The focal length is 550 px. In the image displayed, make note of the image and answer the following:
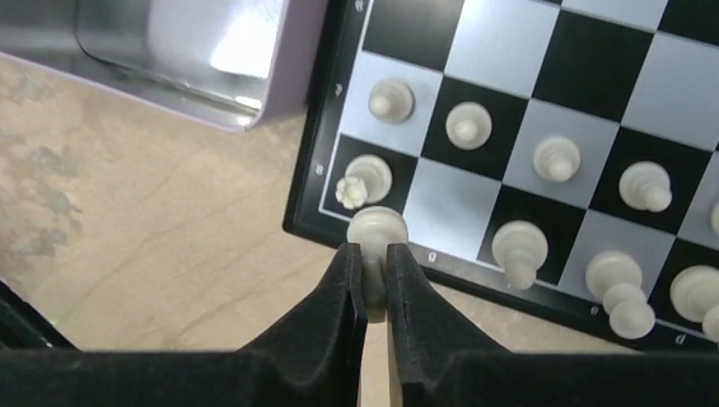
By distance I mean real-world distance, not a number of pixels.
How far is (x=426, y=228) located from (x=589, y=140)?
0.066 m

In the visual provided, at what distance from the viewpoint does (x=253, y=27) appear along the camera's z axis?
22.4cm

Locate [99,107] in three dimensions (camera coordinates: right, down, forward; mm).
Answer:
(-118, -44, 255)

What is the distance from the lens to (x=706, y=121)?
17.7 centimetres

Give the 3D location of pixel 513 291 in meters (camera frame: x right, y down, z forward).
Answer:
(0.059, 0.034, 0.209)

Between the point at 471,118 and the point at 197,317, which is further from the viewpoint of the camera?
the point at 197,317

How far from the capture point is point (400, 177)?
0.209 m

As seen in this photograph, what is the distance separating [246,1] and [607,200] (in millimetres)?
158

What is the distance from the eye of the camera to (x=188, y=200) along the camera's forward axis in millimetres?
255

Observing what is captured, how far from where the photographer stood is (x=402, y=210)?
212 millimetres

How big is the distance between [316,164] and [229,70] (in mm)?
57

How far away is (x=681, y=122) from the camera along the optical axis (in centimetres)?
17.9

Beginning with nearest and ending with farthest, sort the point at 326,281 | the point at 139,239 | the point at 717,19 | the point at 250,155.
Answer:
1. the point at 326,281
2. the point at 717,19
3. the point at 250,155
4. the point at 139,239

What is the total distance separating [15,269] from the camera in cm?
29.1

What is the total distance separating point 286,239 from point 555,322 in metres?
0.117

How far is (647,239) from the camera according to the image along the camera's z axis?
0.191 metres

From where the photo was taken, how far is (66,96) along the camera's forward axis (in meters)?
0.258

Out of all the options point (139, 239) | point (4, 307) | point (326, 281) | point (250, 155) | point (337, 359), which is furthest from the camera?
point (4, 307)

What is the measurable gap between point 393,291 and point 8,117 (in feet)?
0.809

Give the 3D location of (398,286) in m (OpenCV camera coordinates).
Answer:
(0.008, 0.016, 0.108)

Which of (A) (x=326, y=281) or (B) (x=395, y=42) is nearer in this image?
(A) (x=326, y=281)

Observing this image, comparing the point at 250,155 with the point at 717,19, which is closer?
the point at 717,19

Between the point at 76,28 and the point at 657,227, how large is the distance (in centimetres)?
24.9
